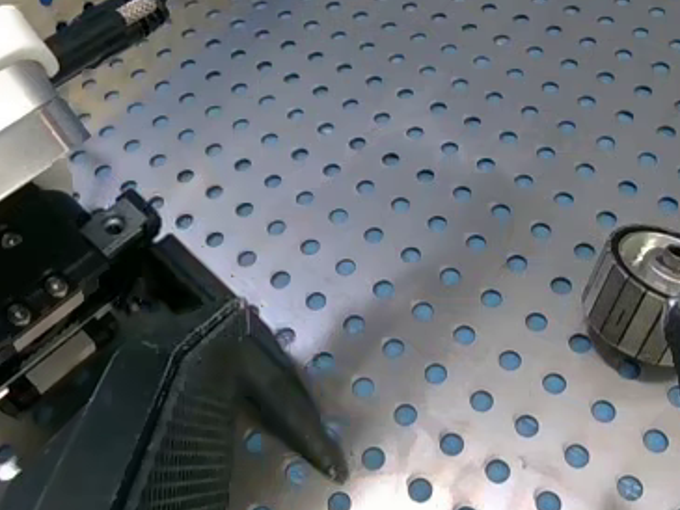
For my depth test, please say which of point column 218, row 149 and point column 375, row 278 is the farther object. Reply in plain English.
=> Checking point column 218, row 149 against point column 375, row 278, the farther from the camera turns out to be point column 218, row 149.
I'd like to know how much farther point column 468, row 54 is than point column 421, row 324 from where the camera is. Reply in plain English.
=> The additional distance from the camera to point column 468, row 54, beyond point column 421, row 324, is 73 mm.
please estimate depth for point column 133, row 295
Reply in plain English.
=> Point column 133, row 295 appears at a camera distance of 204 mm.
